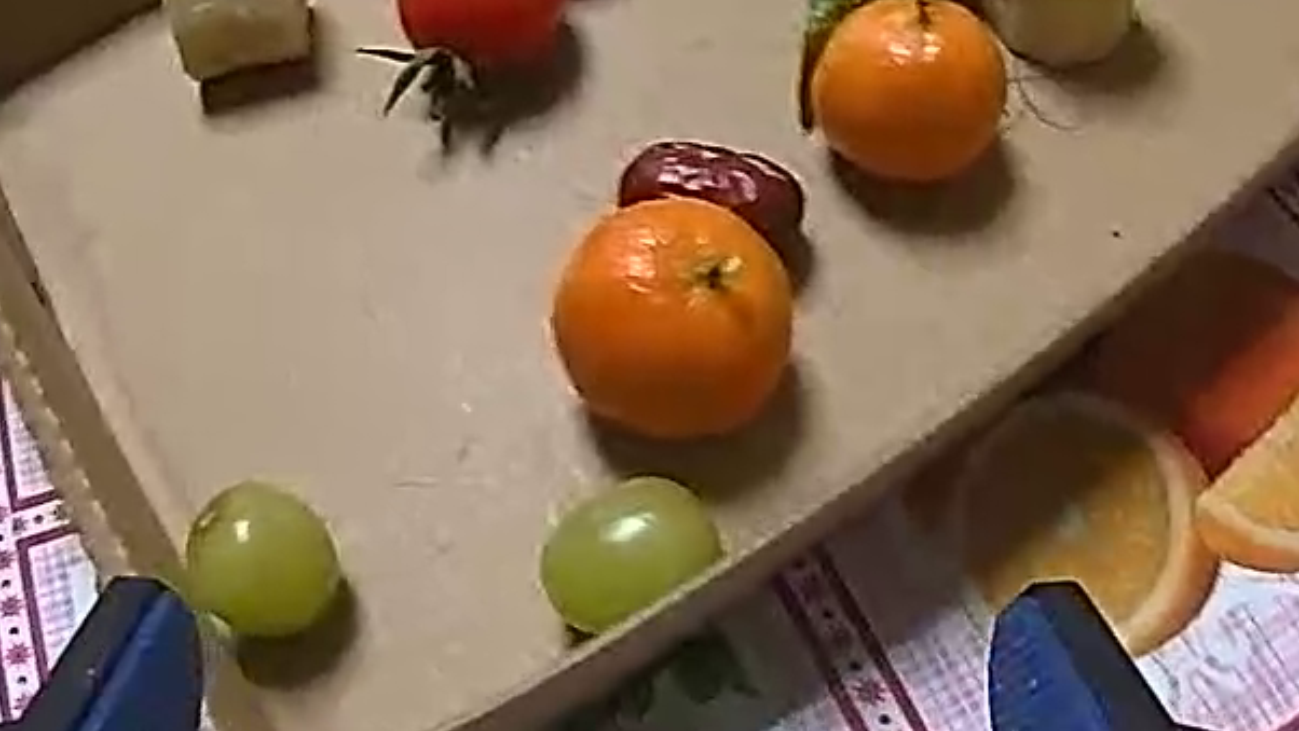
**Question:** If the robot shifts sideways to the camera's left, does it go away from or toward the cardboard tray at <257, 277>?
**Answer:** Toward.

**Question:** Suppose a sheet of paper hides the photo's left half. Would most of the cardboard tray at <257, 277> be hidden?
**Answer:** Yes.

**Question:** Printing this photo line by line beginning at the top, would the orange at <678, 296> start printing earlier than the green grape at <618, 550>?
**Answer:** Yes.

